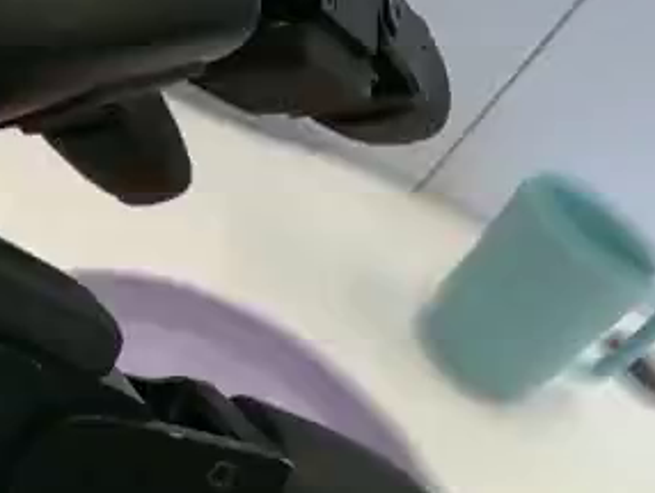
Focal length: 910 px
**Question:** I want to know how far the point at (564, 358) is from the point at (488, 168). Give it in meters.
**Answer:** About 0.175 m

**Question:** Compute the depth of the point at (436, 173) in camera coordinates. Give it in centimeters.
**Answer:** About 57.4 cm

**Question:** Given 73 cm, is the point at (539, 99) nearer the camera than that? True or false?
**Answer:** True

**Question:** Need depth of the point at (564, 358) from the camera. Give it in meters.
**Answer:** About 0.427 m

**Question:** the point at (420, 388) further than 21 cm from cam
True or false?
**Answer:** True

